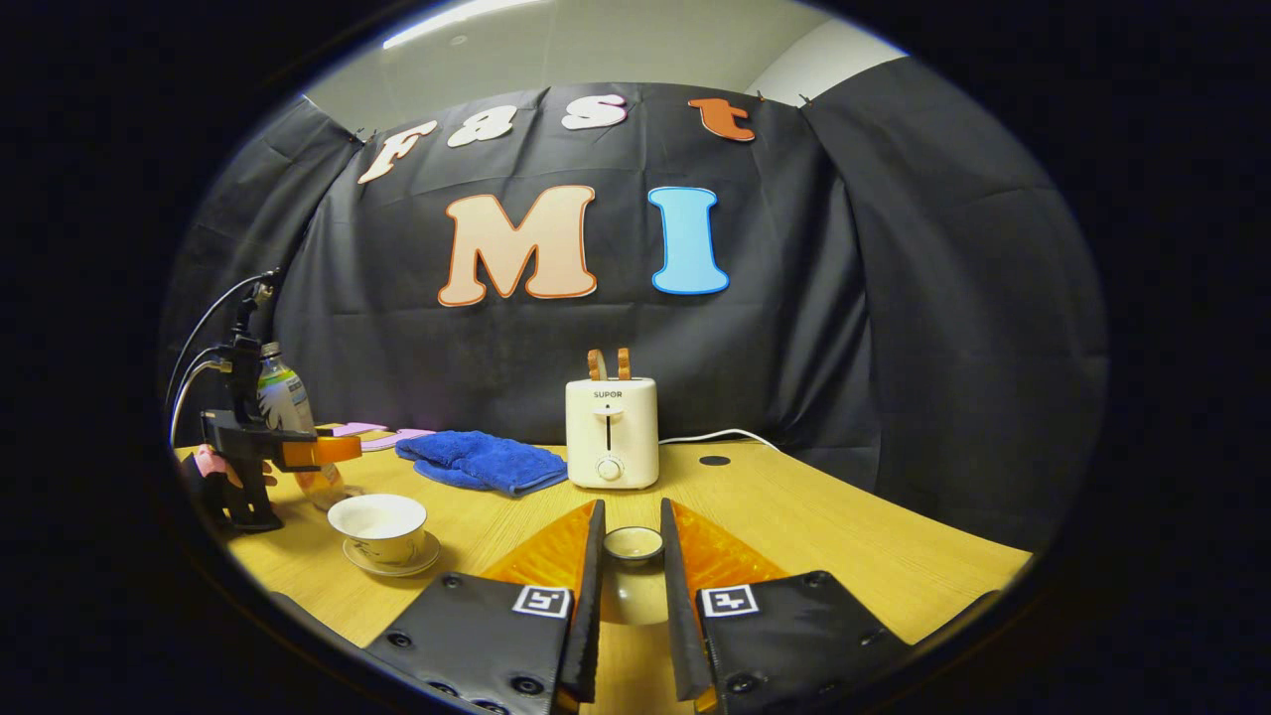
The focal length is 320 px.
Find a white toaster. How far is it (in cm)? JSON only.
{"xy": [611, 405], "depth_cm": 42.4}
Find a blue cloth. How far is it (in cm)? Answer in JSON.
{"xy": [474, 460], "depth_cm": 45.3}
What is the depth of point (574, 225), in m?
0.662
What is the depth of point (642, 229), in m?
0.670
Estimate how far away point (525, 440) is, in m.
0.734
